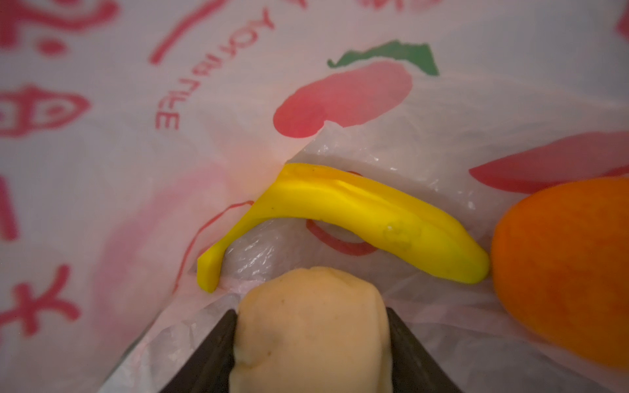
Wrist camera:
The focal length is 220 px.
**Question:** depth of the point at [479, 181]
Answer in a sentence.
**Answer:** Measured from the camera, the point at [479, 181] is 0.114 m away.

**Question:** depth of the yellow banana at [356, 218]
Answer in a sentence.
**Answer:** Measured from the camera, the yellow banana at [356, 218] is 0.106 m away.

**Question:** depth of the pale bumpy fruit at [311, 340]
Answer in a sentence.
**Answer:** Measured from the camera, the pale bumpy fruit at [311, 340] is 0.075 m away.

